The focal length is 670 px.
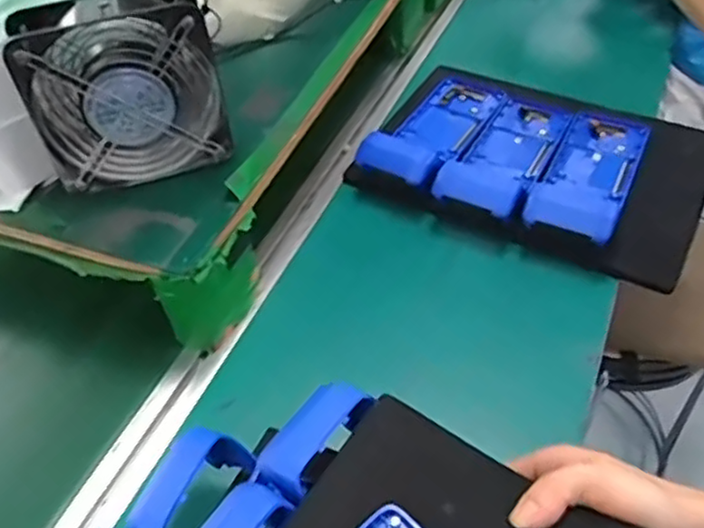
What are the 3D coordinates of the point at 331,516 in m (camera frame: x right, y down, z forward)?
(-0.012, 0.153, 0.407)

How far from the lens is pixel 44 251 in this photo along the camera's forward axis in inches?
22.47

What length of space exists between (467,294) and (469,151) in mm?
165

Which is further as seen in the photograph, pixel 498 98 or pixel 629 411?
pixel 629 411

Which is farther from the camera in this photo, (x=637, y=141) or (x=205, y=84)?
(x=637, y=141)

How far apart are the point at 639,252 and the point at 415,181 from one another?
8.75 inches

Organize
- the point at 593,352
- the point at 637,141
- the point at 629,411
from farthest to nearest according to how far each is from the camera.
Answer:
the point at 629,411 > the point at 637,141 > the point at 593,352

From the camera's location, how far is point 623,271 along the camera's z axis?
0.623 meters

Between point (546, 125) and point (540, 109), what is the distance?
0.111 feet

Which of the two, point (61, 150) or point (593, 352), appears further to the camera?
point (593, 352)

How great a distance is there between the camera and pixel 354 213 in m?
0.708

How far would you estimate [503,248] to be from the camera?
0.669 meters

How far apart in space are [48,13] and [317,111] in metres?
0.254

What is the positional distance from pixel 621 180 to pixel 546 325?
170mm

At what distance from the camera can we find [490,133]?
770 mm

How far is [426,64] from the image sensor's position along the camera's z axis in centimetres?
92.3

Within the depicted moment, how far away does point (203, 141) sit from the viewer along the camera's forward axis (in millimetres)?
588

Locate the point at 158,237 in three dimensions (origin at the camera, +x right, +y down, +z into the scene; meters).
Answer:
(-0.160, -0.022, 0.552)

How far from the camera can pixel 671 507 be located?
0.385 m

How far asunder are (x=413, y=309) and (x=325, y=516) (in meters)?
0.334

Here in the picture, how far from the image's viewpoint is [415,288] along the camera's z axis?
70.8cm

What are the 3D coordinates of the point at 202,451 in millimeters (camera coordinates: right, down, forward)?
(-102, 129, 460)

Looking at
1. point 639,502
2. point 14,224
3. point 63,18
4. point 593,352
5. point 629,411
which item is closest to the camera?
point 639,502
